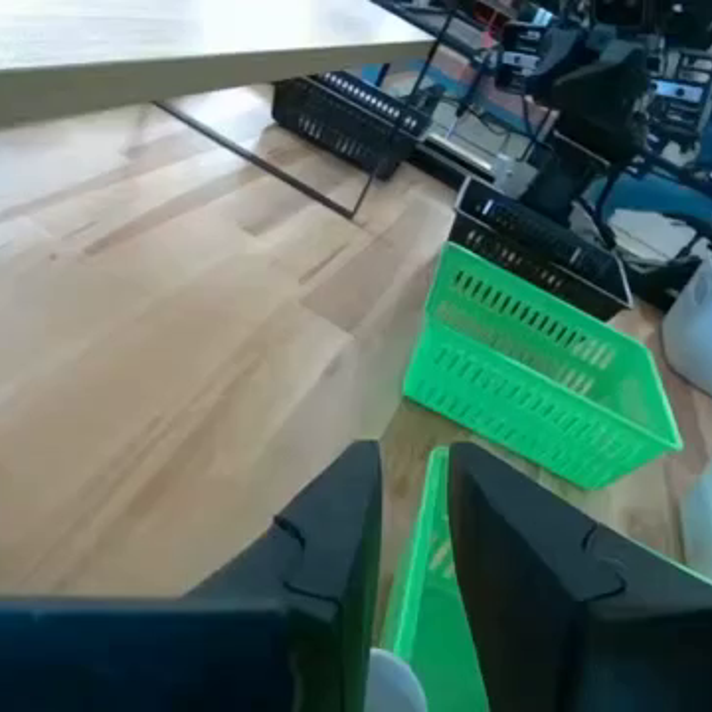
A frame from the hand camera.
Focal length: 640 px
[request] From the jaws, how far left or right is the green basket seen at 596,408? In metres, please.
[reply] right by 0.106
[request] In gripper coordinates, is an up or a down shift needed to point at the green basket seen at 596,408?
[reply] down
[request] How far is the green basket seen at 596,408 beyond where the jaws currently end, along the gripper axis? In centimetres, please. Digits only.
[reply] 20.3
